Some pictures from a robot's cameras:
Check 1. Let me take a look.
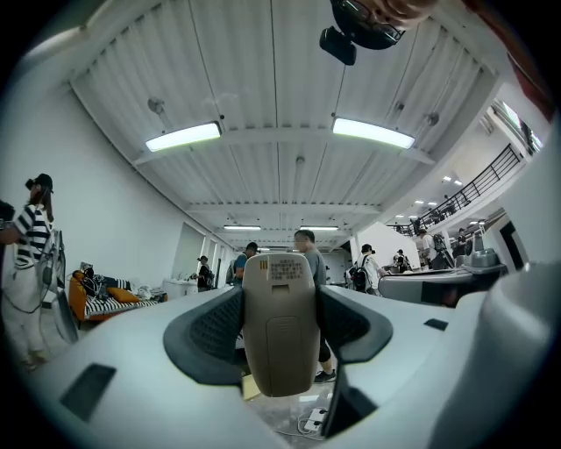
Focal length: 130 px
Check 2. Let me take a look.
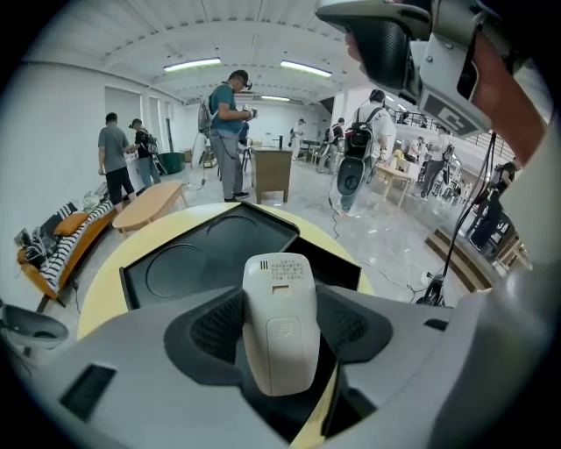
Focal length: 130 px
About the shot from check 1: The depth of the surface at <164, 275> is 297cm.
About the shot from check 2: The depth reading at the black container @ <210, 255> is 16cm.
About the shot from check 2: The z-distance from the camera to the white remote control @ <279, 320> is 8cm.
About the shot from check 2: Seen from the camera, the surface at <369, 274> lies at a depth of 107cm.
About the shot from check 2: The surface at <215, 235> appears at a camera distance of 19cm.
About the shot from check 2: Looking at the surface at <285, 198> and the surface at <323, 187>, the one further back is the surface at <323, 187>.
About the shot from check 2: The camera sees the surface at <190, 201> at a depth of 203cm.
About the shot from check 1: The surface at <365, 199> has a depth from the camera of 339cm.
